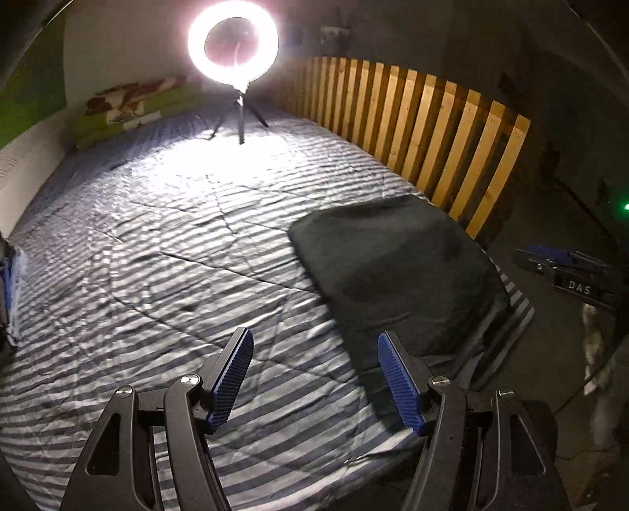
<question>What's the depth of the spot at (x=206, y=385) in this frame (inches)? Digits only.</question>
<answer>2.7</answer>
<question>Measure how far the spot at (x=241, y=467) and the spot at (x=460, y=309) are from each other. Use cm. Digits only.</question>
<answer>33.3</answer>
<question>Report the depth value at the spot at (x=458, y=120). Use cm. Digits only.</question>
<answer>38.7</answer>
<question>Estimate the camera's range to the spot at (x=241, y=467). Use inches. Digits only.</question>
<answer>6.9</answer>
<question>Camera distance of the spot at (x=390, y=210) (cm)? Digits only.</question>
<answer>42.6</answer>
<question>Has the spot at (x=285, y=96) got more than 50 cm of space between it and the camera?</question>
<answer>yep</answer>
